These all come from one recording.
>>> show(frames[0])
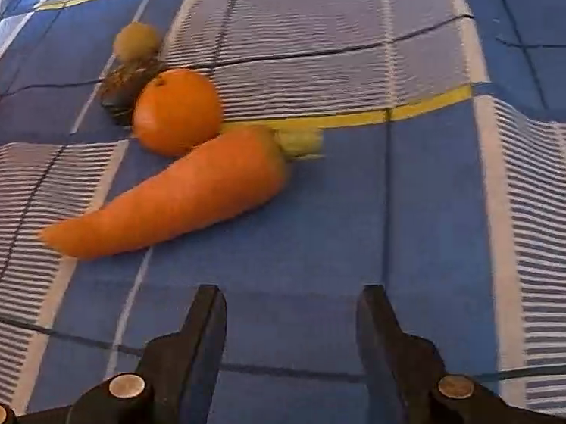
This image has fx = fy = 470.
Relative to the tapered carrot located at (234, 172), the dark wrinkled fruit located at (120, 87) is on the left in the image.
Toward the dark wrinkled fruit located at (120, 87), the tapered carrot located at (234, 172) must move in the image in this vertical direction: up.
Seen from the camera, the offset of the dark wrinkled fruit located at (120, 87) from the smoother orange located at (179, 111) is 3.9 cm to the left, 1.7 cm up and 2.9 cm forward.
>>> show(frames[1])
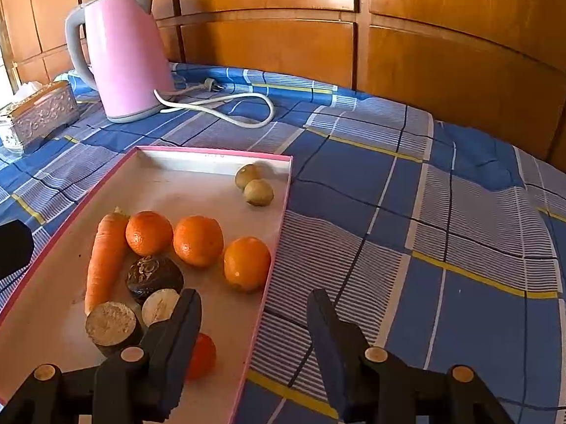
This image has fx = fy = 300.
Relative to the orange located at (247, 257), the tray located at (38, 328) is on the left in the image.
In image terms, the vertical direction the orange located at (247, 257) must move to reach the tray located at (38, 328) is down.
